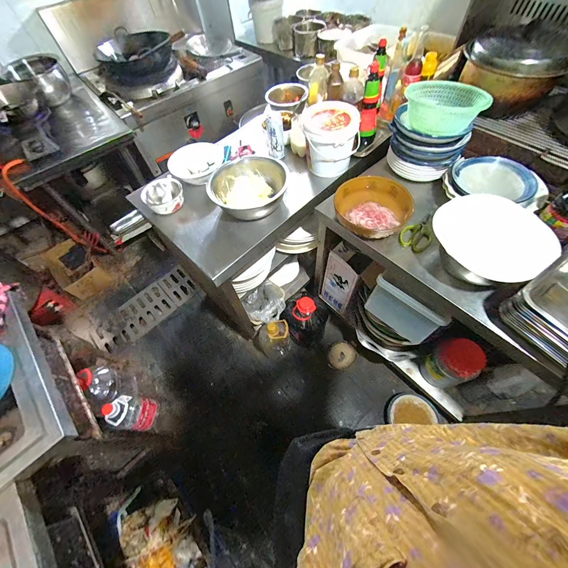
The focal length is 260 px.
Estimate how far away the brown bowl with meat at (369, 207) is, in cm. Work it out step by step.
Edges: (334, 207), (414, 207)
Actual size ≈ 27.6 cm
Apparent size = 414 - 334 = 80 px
Distance = focal length · actual size / apparent size = 260 · 27.6 / 80 = 89.7 cm
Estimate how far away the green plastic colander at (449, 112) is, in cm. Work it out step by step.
Edges: (406, 99), (493, 99)
Actual size ≈ 30.2 cm
Apparent size = 493 - 406 = 87 px
Distance = focal length · actual size / apparent size = 260 · 30.2 / 87 = 90.3 cm
